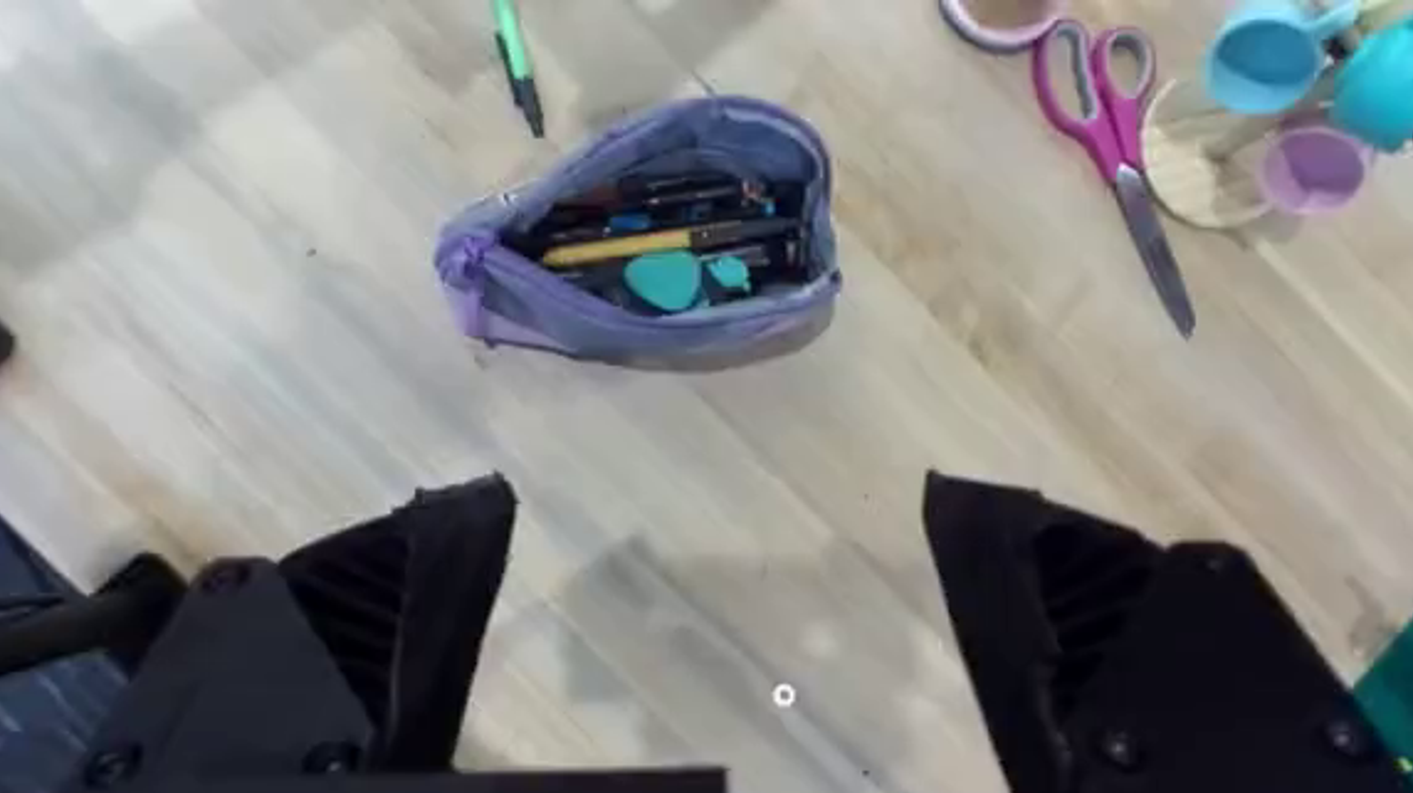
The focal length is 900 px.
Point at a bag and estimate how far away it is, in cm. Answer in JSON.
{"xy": [732, 134], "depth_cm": 47.3}
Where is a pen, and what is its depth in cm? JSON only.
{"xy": [512, 45], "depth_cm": 52.4}
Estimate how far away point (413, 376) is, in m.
0.51
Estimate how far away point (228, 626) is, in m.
0.13
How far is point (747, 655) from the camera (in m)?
0.53
